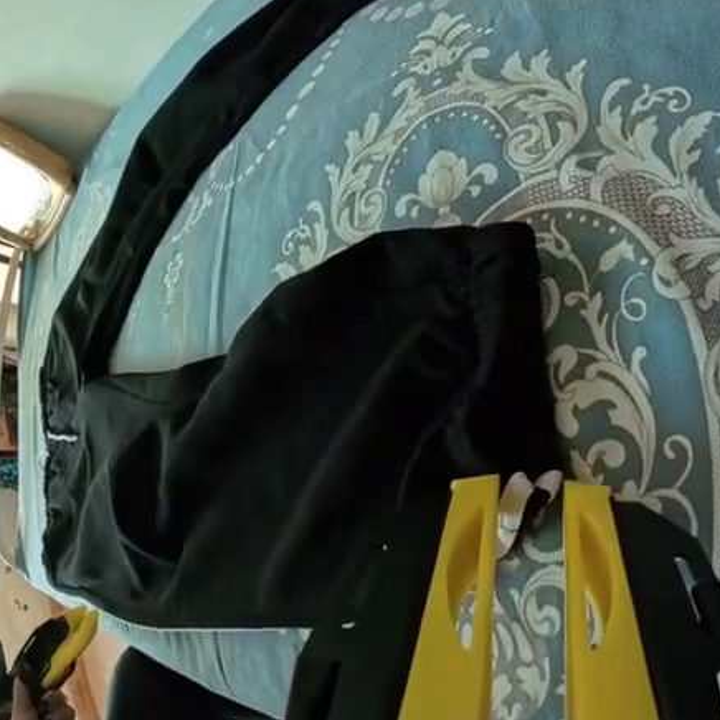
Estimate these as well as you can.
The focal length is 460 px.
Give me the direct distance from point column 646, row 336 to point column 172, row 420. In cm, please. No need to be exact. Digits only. 33
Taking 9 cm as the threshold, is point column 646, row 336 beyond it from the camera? Yes
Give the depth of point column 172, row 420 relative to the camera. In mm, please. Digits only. 361
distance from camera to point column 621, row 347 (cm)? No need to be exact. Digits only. 15
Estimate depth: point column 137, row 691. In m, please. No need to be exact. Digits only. 0.43
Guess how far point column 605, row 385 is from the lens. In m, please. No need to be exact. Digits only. 0.16
